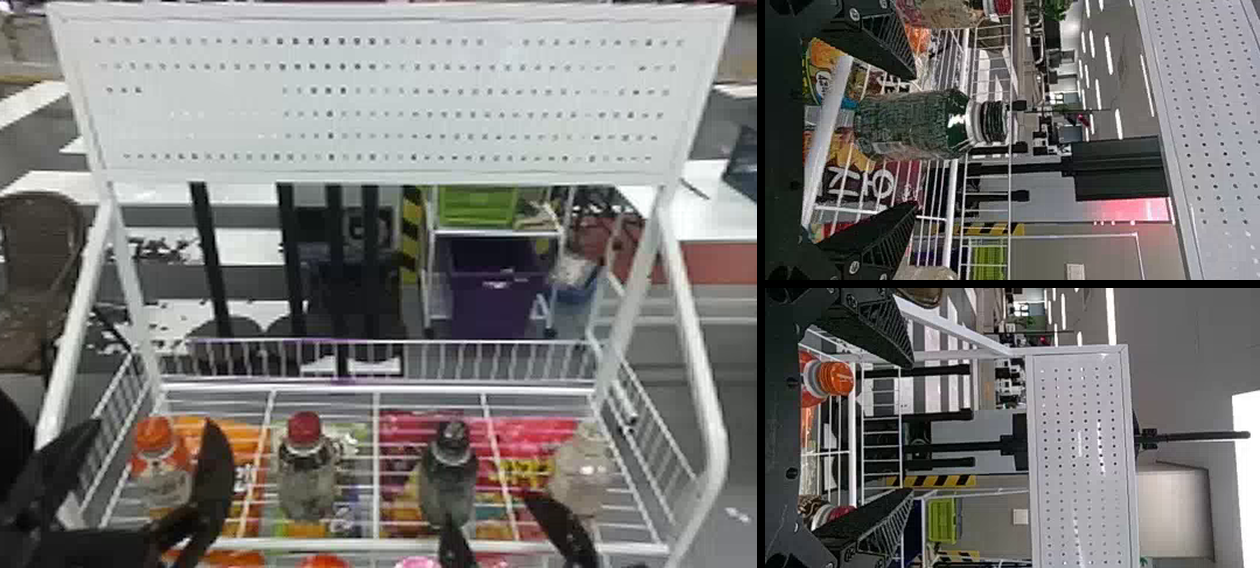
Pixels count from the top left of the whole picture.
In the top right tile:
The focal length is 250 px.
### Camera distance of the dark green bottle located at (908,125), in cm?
20.7 centimeters

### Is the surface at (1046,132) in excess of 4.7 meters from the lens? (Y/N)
Y

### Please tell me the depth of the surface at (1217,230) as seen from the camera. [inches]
13.4 inches

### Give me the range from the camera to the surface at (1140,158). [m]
1.300 meters

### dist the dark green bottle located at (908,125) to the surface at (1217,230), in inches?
16.0 inches

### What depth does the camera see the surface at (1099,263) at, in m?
1.766 meters

